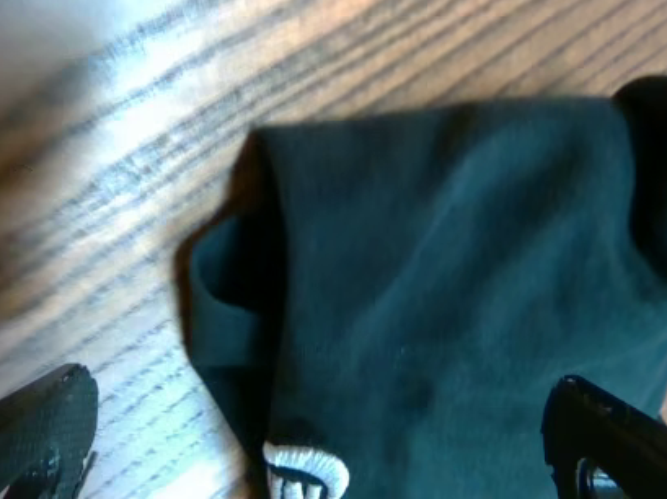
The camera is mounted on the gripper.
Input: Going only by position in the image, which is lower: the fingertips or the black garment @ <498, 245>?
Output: the fingertips
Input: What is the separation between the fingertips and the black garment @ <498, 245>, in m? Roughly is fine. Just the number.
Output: 0.07
